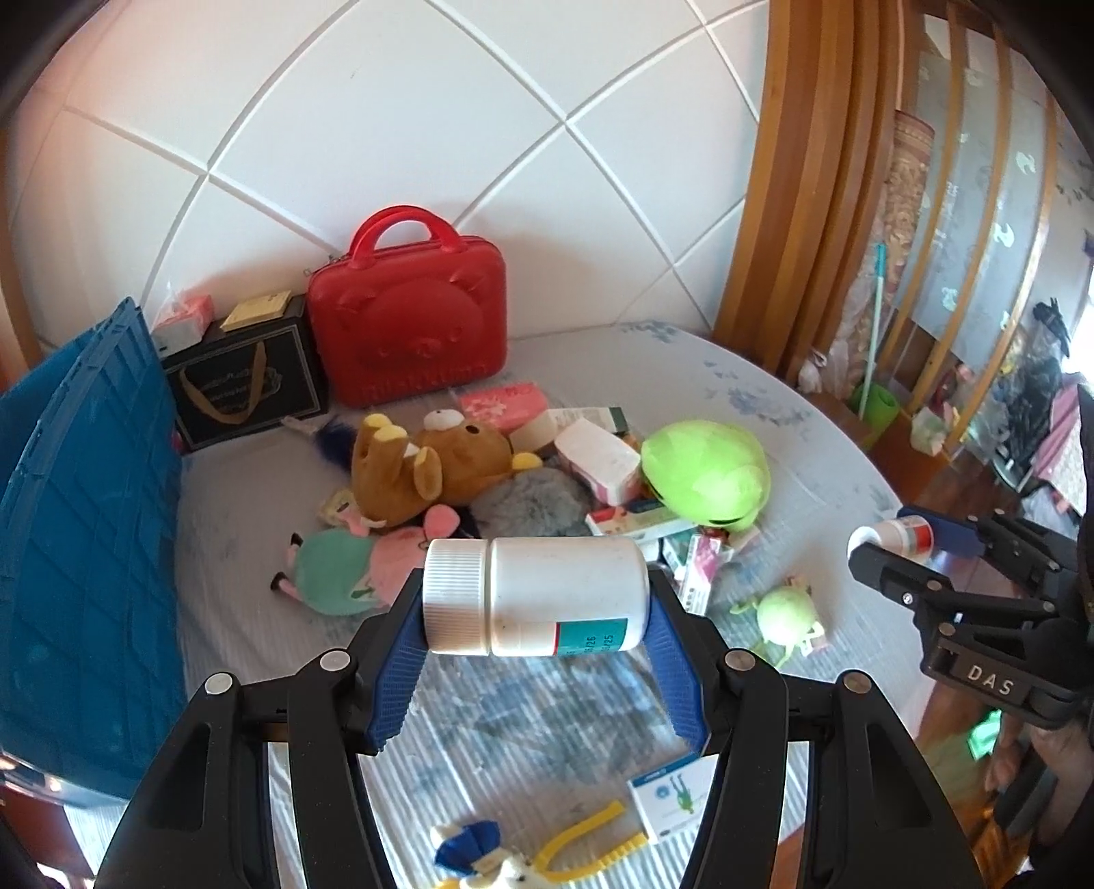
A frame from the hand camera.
**Which of the small green monster toy located at (708, 470) or the white pill bottle located at (511, 597) would need the larger backdrop to be photographed in full?**
the small green monster toy

**Is it untrue that the small green monster toy located at (708, 470) is not right of the white pill bottle located at (511, 597)?**
yes

**If this photo were rotated a quarter turn counterclockwise, would the small green monster toy located at (708, 470) end up below or above the white pill bottle located at (511, 597)?**
above

**Comparing the small green monster toy located at (708, 470) with the white pill bottle located at (511, 597), is it an error to call the small green monster toy located at (708, 470) the larger one?**
no

